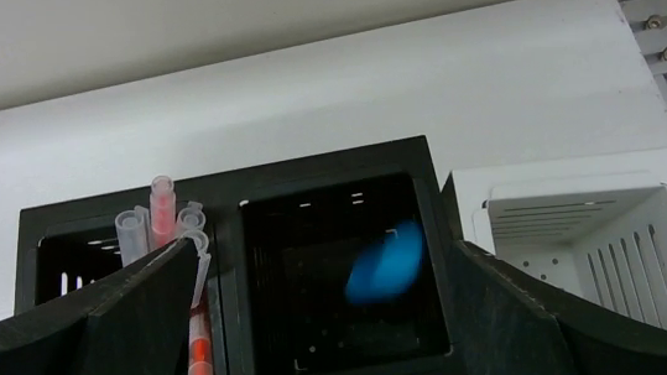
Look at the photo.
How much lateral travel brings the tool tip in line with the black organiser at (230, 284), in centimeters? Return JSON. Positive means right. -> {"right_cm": -3.6}
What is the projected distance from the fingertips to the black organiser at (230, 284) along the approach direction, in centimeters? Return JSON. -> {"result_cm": 1.7}
